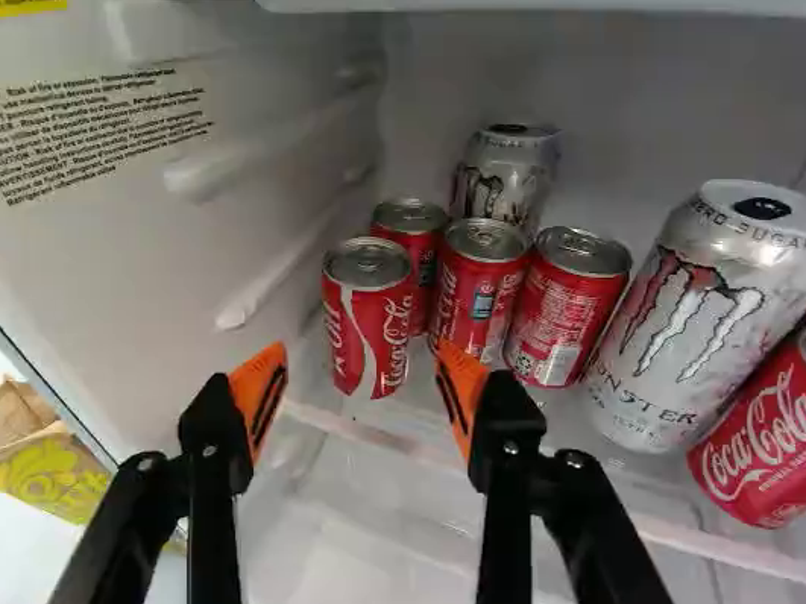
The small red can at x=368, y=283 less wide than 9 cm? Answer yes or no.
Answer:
Yes
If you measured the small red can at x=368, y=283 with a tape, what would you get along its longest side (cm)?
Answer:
Roughly 10.8 cm
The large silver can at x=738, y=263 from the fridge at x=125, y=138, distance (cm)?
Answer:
Roughly 24.9 cm
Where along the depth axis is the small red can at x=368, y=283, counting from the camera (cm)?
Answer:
Roughly 20.2 cm
